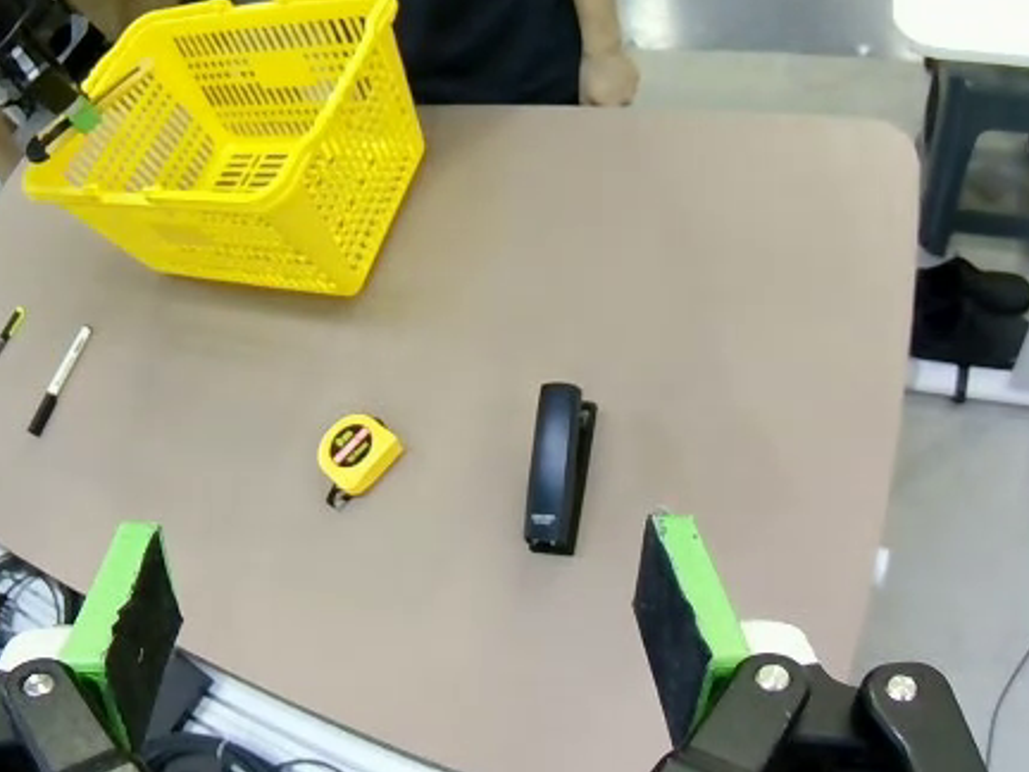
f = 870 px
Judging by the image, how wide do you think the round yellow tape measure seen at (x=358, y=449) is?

5.9 cm

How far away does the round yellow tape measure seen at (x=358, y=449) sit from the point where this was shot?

67.8 cm

